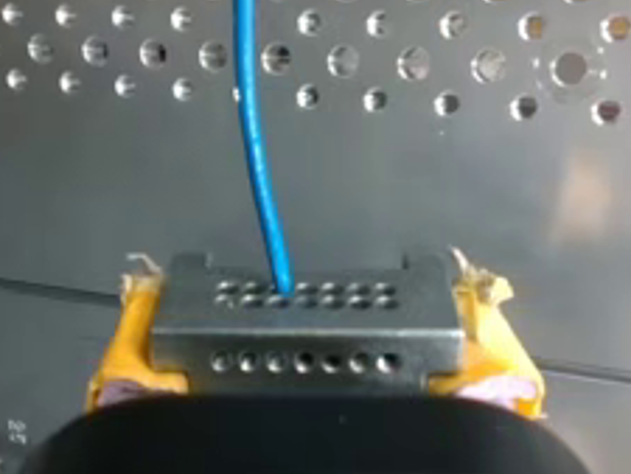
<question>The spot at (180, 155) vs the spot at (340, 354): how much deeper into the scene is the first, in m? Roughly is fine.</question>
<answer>0.15 m</answer>
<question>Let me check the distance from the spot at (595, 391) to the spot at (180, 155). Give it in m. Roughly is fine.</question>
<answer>0.14 m</answer>
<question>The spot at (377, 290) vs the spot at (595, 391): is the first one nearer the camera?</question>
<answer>yes</answer>
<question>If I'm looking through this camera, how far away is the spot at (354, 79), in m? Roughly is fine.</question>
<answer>0.24 m</answer>
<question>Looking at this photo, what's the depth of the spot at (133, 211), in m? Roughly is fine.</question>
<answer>0.27 m</answer>
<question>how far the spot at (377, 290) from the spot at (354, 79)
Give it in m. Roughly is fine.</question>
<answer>0.13 m</answer>
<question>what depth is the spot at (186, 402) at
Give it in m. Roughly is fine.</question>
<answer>0.09 m</answer>
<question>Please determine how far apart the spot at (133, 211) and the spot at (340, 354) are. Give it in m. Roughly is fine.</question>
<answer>0.17 m</answer>
